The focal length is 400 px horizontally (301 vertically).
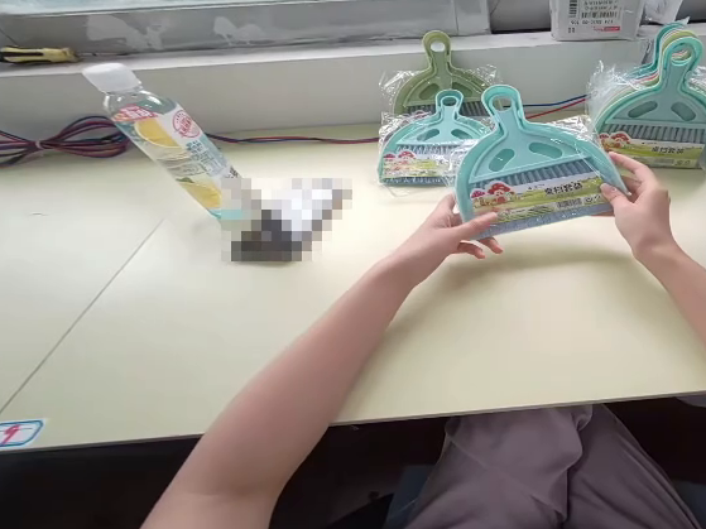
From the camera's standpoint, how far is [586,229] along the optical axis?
387 millimetres

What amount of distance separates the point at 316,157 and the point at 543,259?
410mm

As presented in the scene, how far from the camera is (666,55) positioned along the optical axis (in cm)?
32.4

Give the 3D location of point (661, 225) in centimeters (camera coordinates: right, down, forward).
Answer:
(26.1, -4.4, 28.6)

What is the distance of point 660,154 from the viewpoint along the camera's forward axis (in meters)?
0.41

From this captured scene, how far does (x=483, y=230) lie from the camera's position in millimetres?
377

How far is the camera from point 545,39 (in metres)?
0.51

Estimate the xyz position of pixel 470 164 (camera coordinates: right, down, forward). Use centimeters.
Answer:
(11.3, -13.5, 38.9)

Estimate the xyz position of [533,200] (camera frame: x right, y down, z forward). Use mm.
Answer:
(170, -84, 364)

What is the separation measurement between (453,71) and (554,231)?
363 millimetres

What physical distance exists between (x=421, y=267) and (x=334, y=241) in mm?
192

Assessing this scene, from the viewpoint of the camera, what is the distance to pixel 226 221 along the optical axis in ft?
1.83

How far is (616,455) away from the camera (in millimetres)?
395

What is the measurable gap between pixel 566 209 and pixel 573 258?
68 mm

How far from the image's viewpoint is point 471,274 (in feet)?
1.29

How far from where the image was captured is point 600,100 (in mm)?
432
